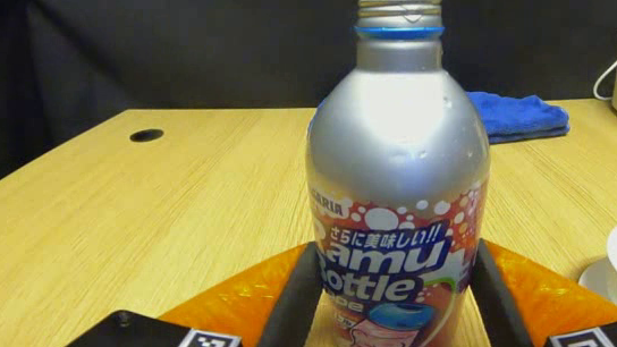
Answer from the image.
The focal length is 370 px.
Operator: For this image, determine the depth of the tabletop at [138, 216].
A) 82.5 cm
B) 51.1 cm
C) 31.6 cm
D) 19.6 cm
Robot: C)
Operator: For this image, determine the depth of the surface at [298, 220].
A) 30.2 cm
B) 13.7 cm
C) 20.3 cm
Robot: A)
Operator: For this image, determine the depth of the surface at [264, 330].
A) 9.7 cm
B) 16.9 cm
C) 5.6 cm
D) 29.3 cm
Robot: A)
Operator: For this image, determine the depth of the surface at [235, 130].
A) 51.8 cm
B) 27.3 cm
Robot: A)
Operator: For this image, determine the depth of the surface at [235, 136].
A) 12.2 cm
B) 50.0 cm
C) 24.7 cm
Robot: B)
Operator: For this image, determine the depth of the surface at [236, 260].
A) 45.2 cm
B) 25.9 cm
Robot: B)
